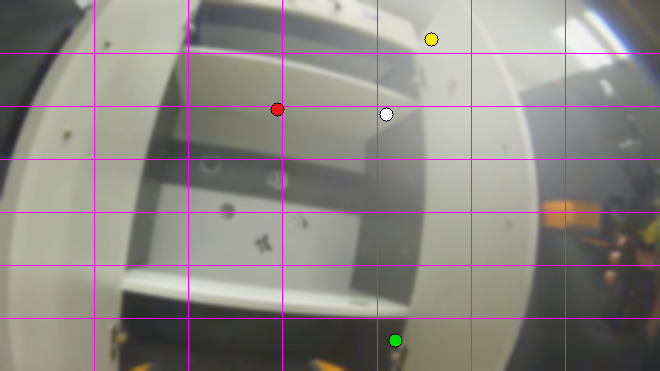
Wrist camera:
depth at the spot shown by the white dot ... 62.8 cm
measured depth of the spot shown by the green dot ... 45.8 cm
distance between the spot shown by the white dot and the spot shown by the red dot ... 23.6 cm
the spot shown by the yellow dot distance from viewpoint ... 52.2 cm
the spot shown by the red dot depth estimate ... 64.7 cm
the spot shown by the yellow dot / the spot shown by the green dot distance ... 64.2 cm
